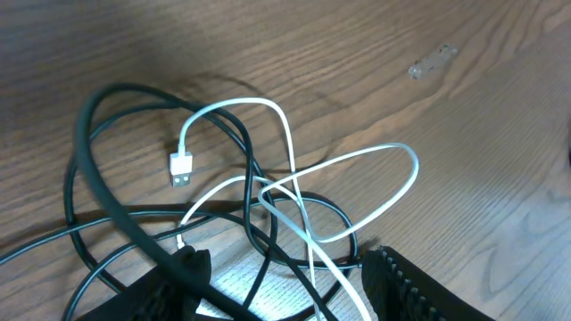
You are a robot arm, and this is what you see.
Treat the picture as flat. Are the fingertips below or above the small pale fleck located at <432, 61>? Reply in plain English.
The fingertips appear below the small pale fleck located at <432, 61> in the picture.
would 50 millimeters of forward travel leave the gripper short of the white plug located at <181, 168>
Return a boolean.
True
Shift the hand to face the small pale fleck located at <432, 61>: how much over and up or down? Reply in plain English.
Move the gripper 159 millimeters right and 31 millimeters up.
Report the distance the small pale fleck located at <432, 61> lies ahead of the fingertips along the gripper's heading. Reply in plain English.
That'd be 262 millimeters.
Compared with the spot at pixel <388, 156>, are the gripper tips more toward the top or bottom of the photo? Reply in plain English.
The gripper tips are nearer the bottom of the photo than the spot at pixel <388, 156>.
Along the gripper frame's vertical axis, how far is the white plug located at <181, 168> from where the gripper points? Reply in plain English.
The gripper's vertical error to the white plug located at <181, 168>, expressed in its own frame, is 22 millimeters down.
